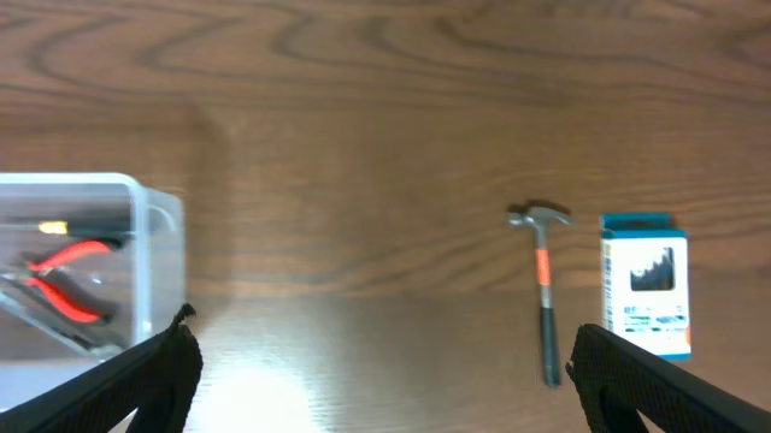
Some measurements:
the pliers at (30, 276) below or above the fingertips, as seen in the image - Above.
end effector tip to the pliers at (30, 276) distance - 45 cm.
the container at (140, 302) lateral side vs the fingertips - Left.
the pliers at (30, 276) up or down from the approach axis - Down.
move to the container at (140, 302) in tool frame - Left: 18 cm / down: 11 cm / forward: 16 cm.
